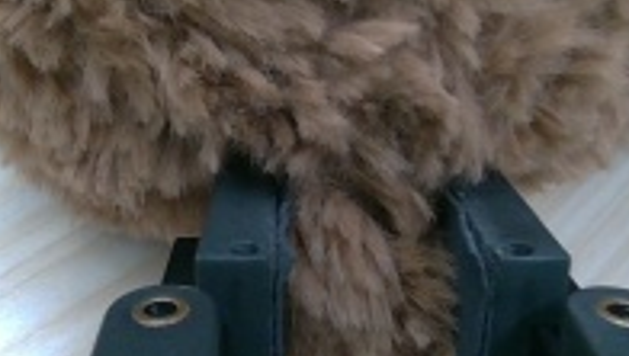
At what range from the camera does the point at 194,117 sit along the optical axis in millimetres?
86

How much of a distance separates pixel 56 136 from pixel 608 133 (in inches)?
2.96

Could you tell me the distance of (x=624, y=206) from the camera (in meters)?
0.163

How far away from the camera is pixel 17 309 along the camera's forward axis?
0.130 m

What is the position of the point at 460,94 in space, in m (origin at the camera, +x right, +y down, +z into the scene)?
(0.018, -0.011, 0.089)

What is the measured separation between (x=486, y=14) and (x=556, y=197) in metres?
0.088

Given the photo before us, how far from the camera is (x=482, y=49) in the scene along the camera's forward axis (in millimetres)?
88

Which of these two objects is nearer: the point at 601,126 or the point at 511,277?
the point at 511,277

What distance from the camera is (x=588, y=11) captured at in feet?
0.290

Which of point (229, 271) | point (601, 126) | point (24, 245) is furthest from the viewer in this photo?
point (24, 245)

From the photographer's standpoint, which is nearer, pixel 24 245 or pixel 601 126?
pixel 601 126

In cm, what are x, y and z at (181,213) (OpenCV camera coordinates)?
(-1.9, 0.5, 10.0)

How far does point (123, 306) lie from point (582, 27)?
6.5cm

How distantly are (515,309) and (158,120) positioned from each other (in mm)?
49

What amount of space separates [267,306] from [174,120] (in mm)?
27

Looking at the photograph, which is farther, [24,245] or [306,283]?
[24,245]

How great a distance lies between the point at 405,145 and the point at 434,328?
24 mm

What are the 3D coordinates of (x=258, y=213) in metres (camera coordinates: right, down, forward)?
(-0.007, 0.004, 0.084)

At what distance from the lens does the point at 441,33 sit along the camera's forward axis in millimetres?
85

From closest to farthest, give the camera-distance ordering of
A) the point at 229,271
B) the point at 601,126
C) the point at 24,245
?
1. the point at 229,271
2. the point at 601,126
3. the point at 24,245

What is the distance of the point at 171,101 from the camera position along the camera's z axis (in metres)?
0.086

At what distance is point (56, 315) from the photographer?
0.130 meters

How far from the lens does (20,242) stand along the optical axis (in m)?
0.138
